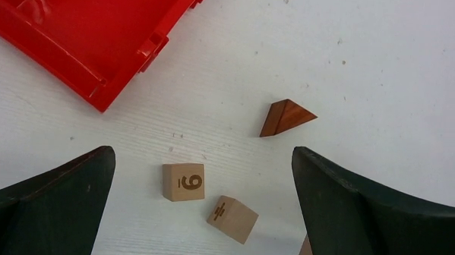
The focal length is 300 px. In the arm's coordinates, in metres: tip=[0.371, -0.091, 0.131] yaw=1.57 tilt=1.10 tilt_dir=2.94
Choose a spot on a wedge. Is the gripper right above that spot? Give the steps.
Wedge: at (287, 118)
Spot straight below the gripper: (152, 174)
Gap right in the picture ≈ 0.126 m
Gap up in the picture ≈ 0.056 m
Picture right, in the arm's axes = (cos(yaw), sin(yaw)) = (cos(1.57), sin(1.57)) = (0.001, 1.000)
Picture up, in the arm's axes = (-sin(yaw), cos(yaw)) = (-1.000, 0.001)
Move = gap right × picture right + gap up × picture up = 0.126 × (0.001, 1.000) + 0.056 × (-1.000, 0.001) = (-0.056, 0.126) m
New position = tip + move = (0.371, -0.091) + (-0.056, 0.126) = (0.315, 0.035) m
Distance to move = √((-0.056)² + 0.126²) = 0.138 m
Lined up (within 0.02 m)? 0.138 ≥ 0.02, so no
